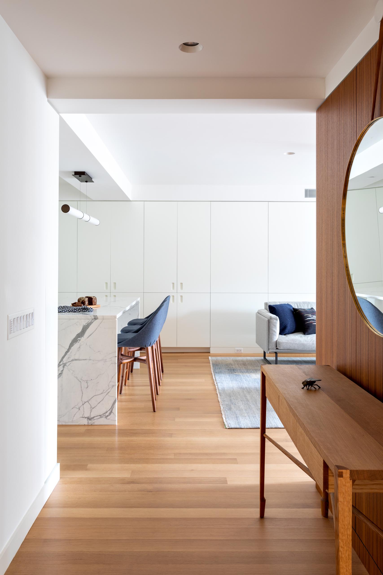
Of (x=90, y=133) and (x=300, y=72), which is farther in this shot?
(x=90, y=133)

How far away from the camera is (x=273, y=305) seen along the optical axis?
5.36 metres

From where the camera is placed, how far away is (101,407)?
11.0 ft

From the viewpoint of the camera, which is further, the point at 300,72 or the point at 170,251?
the point at 170,251

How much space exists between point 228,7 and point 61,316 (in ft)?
8.31

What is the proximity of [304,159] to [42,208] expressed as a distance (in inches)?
133

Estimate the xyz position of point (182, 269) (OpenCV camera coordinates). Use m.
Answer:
(-0.13, -0.28, 6.19)

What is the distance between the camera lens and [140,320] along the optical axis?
189 inches

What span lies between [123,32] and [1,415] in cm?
174

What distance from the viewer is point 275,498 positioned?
225 centimetres

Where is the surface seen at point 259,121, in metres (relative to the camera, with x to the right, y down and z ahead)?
(0.56, -1.38, 3.37)

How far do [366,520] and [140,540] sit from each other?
3.66 ft

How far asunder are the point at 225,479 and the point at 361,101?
215 cm

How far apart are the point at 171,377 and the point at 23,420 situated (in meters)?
2.91

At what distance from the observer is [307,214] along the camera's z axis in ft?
20.2

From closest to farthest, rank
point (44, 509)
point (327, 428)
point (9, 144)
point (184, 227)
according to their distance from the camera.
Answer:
point (327, 428) < point (9, 144) < point (44, 509) < point (184, 227)

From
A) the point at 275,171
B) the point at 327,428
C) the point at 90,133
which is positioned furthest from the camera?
the point at 275,171

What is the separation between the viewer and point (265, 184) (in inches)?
238

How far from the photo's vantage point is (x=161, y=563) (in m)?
1.74

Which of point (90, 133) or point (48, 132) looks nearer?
point (48, 132)

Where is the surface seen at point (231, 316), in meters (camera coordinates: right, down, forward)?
(0.61, 0.44, 6.20)

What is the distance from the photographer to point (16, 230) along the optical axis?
183 cm

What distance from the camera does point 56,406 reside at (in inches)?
97.7
